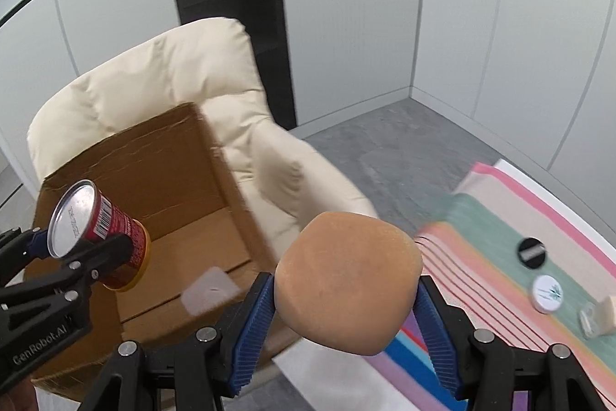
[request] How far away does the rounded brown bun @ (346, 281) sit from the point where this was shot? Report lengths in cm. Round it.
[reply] 11
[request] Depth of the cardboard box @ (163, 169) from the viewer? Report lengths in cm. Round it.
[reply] 37
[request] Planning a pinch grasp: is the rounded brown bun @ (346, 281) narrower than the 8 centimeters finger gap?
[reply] yes
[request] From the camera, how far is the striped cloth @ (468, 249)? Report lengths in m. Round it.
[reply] 0.38
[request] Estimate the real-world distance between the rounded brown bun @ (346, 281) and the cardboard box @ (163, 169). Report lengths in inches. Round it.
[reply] 15
